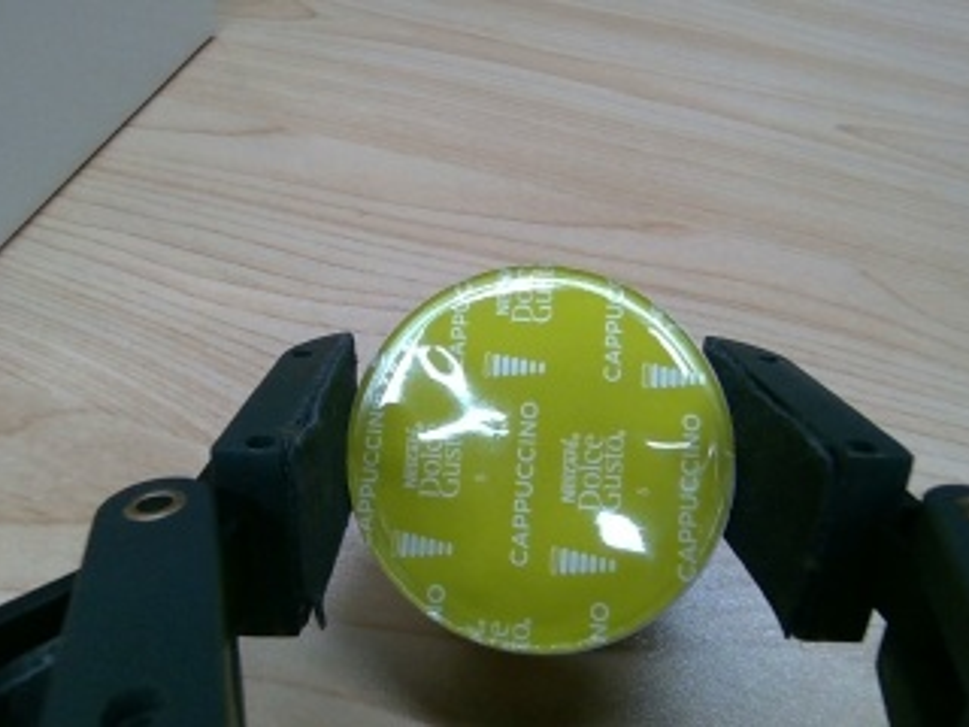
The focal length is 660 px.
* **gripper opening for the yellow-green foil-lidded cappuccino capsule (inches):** 1.9
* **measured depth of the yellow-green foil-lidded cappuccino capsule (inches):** 3.2
